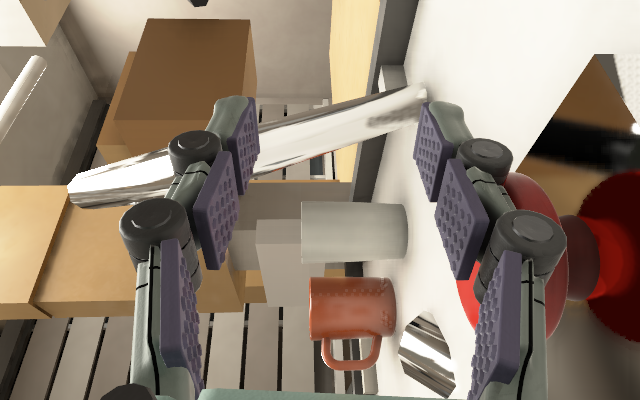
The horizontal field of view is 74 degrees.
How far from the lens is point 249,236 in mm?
730

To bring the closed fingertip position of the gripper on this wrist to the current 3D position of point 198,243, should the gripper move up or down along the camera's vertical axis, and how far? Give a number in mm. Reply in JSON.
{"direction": "down", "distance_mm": 28}

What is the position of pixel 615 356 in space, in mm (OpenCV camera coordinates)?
(83, 44, 118)

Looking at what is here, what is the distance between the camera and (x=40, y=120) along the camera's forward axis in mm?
3238

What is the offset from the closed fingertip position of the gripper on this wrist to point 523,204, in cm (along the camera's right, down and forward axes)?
(5.0, 1.7, -2.3)

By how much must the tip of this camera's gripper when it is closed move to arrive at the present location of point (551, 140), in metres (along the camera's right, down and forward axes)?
(0.075, -0.005, 0.009)

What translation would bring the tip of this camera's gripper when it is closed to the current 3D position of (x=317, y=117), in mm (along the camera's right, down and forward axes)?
(-8, -43, 160)

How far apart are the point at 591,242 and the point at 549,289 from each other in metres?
0.029

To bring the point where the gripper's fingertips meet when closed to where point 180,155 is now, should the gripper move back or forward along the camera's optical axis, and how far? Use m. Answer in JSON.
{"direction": "back", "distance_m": 0.023}

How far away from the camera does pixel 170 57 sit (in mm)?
496

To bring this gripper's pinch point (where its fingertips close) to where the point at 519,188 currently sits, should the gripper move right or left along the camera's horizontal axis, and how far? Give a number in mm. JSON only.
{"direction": "right", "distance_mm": 51}

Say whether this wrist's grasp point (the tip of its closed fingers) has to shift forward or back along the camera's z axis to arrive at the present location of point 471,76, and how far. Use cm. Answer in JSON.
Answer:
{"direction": "forward", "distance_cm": 13.2}

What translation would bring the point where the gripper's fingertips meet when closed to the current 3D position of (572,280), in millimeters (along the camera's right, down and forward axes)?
(70, 40, -13)

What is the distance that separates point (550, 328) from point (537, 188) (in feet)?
0.127

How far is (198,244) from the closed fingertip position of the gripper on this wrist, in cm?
5.4

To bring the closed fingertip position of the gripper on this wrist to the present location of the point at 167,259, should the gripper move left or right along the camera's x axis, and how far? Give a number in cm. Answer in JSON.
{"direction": "left", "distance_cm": 3.8}

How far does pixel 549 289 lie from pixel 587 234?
0.100 ft

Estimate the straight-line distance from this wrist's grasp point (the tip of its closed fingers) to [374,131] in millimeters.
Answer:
205

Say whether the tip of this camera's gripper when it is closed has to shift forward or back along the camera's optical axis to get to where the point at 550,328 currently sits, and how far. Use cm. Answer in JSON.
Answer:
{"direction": "back", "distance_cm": 2.5}

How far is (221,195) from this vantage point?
11.1cm
